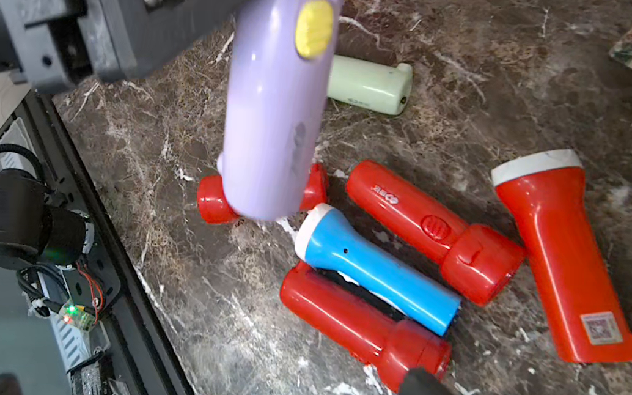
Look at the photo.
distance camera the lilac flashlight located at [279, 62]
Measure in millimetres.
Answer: About 134 millimetres from the camera.
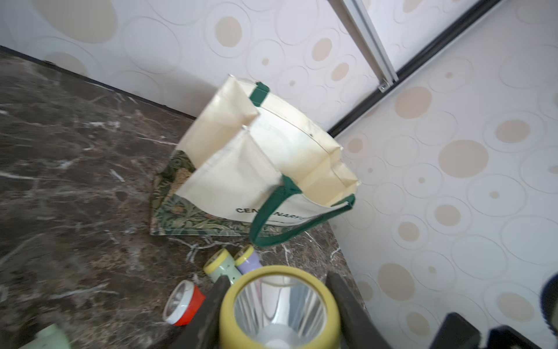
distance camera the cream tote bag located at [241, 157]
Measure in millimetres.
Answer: About 226 millimetres from the camera.
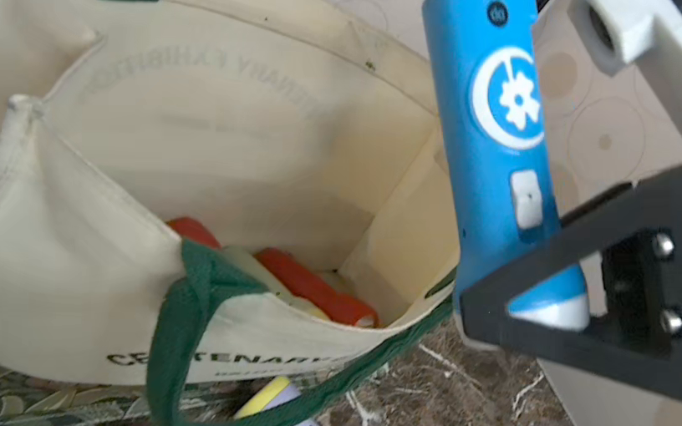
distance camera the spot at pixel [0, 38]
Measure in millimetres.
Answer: About 275 millimetres from the camera.
